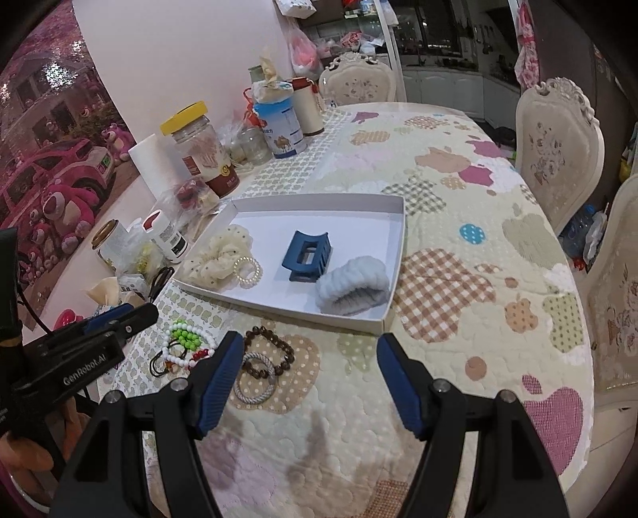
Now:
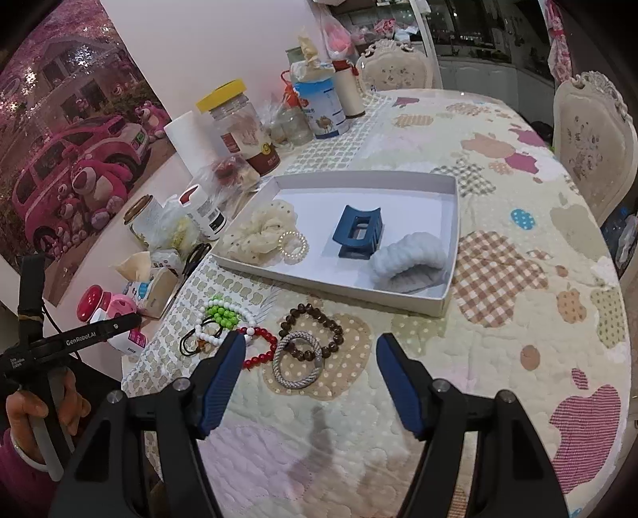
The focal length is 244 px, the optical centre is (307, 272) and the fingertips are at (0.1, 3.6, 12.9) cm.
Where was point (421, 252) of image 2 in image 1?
[362, 276]
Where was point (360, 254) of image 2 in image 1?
[308, 278]
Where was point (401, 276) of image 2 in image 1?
[344, 299]
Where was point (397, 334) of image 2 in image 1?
[344, 352]
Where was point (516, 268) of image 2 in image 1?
[462, 284]
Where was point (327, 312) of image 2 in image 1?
[279, 333]
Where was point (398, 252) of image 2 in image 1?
[340, 277]
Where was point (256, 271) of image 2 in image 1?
[214, 296]
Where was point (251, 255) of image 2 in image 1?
[210, 280]
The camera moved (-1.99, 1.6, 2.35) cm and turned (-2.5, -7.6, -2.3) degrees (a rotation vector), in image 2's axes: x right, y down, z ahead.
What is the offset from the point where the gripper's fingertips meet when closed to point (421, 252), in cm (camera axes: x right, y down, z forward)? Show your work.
Same point in image 1: (362, 276)
Lens distortion: too large to triangulate
Depth ≈ 20.9 cm
Right of the camera ≈ 10.6 cm
Down from the camera ≈ -1.9 cm
Offset = (right, down, depth) - fingertips = (10.6, -1.9, 20.9) - (0.1, 3.6, 12.9) = (10.5, -5.5, 8.0) cm
Between the fingers? no
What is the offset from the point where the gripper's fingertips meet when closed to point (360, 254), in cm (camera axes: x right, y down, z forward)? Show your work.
Same point in image 1: (308, 278)
Lens distortion: too large to triangulate
Depth ≈ 29.0 cm
Right of the camera = (x - centre x) * depth / focal length = (360 - 307) * 29.0 / 244 = 6.3 cm
Down from the camera = (y - centre y) * depth / focal length = (254 - 272) * 29.0 / 244 = -2.1 cm
Offset = (right, down, depth) - fingertips = (6.3, -2.1, 29.0) - (0.1, 3.6, 12.9) = (6.2, -5.7, 16.1) cm
Between the fingers? no
